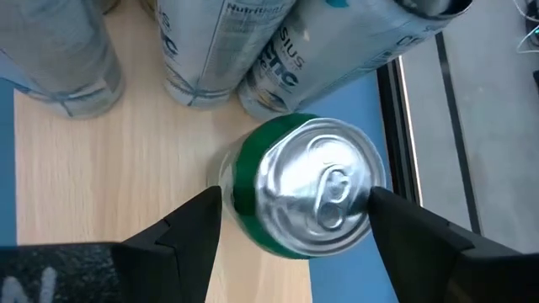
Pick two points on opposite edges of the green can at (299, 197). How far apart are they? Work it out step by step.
True size ≈ 5.8 cm
Edge pixels: (277, 255), (330, 118)
Size in the image = √((330 − 277)² + (255 − 118)²) = 147 px
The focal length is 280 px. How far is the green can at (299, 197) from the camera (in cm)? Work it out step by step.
Depth = focal length × true size ÷ size in the image = 280 × 5.8 ÷ 147 = 11.0 cm
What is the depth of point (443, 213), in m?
1.391
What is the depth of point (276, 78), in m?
0.158
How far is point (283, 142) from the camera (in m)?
0.101
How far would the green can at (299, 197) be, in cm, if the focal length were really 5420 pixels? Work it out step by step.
Depth = focal length × true size ÷ size in the image = 5420 × 5.8 ÷ 147 = 213.9 cm
